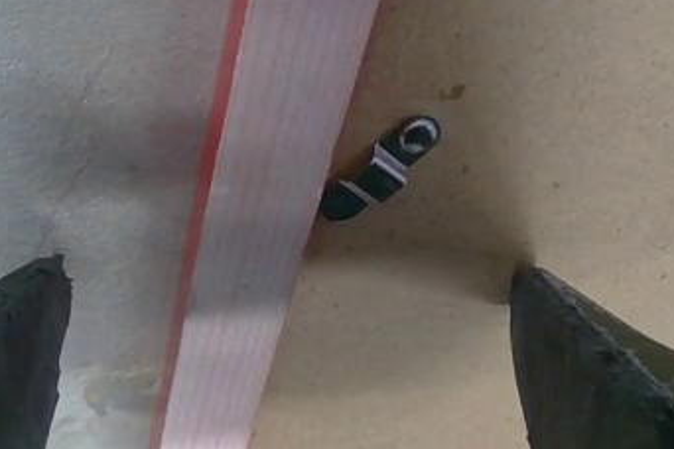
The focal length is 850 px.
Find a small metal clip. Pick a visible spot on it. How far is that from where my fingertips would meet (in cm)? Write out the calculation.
Where the fingertips would meet: at (290, 281), depth ≈ 14.8 cm
Small metal clip: at (383, 170), depth ≈ 14.3 cm
Forward = object depth - fingertip depth = 14.3 - 14.8 = -0.5 cm
Right of the fingertips ≈ 1.6 cm
Down from the fingertips ≈ -1.9 cm
Total distance = √(forward² + right² + down²) = √((-0.5)² + 1.6² + (-1.9)²) = 2.5 cm
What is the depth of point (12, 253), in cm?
14.8
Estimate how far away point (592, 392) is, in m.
0.103
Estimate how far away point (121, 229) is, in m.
0.147
